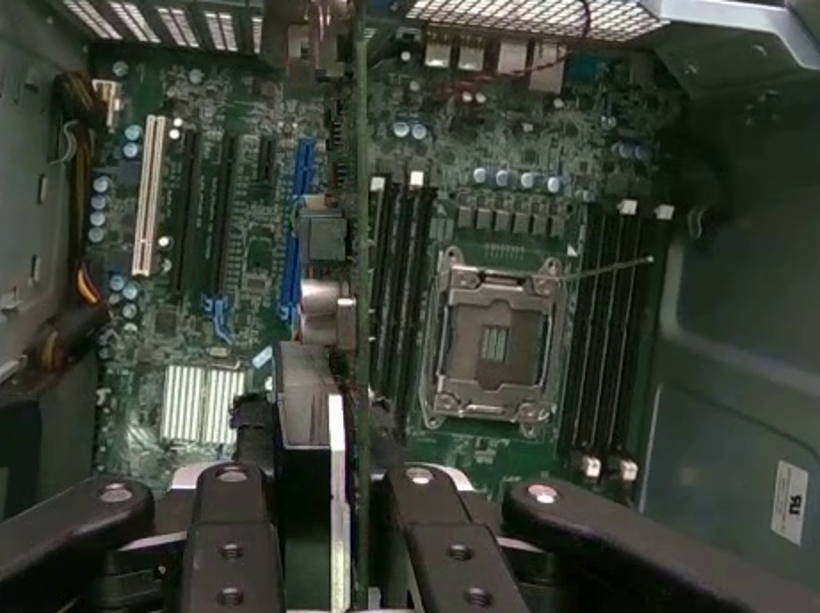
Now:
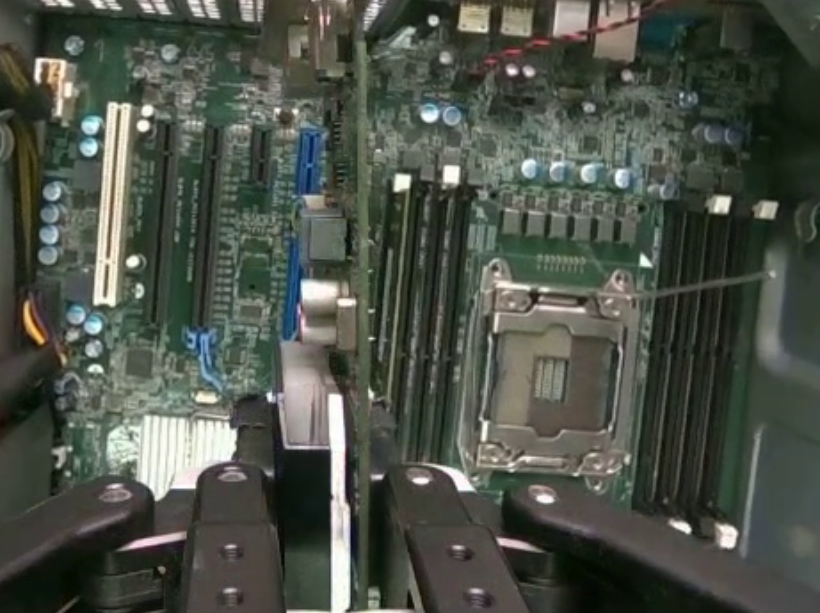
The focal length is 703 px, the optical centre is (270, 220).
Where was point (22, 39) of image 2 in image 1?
[82, 65]
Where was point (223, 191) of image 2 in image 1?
[236, 187]
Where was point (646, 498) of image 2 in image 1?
[569, 442]
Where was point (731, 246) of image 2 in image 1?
[641, 240]
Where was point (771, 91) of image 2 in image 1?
[674, 117]
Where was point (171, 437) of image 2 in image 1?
[190, 384]
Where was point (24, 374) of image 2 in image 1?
[82, 324]
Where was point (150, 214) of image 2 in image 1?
[178, 204]
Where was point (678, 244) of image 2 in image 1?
[598, 238]
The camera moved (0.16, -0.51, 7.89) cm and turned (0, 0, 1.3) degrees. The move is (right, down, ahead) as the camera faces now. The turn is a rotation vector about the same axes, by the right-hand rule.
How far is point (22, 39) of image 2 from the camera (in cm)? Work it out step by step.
Match in image 1: (82, 65)
Lens distortion: small
Without the rotation = (82, 65) rotated by (0, 0, -1.3) degrees = (79, 69)
Parallax in x = 79 - 22 = 57 px
Pixels from centre = 79 - 270 = -191 px
Depth = (focal length * move right - pixels from centre * move ahead) / parallax = (703 * 0.16 - (-191) * 7.89) / 57 = (112.48 - (-1506.99)) / 57 = 1619.47 / 57 = 28.4 cm
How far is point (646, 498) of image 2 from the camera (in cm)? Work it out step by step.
Match in image 1: (569, 442)
Lens distortion: small
Without the rotation = (569, 442) rotated by (0, 0, -1.3) degrees = (574, 435)
Parallax in x = 574 - 646 = -72 px
Pixels from centre = 574 - 270 = 304 px
Depth = (focal length * move right - pixels from centre * move ahead) / parallax = (703 * 0.16 - 304 * 7.89) / (-72) = (112.48 - 2398.56) / (-72) = -2286.08 / (-72) = 31.8 cm
